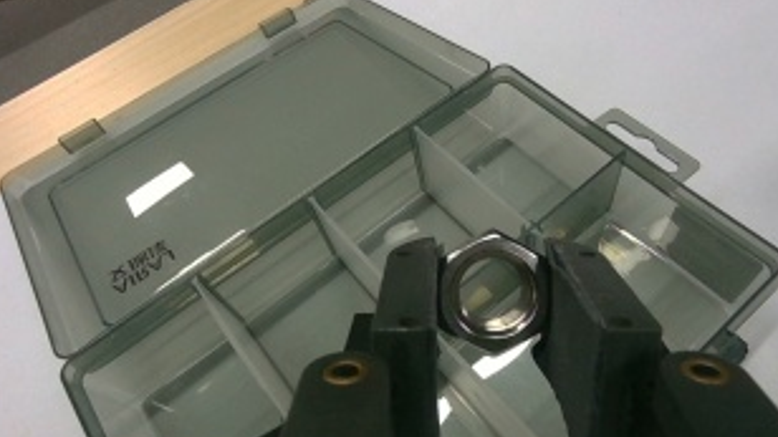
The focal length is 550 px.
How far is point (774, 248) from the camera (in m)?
0.170
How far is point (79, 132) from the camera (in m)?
0.264
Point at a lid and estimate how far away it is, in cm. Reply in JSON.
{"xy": [157, 183], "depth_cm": 25.3}
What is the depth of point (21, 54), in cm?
141.3
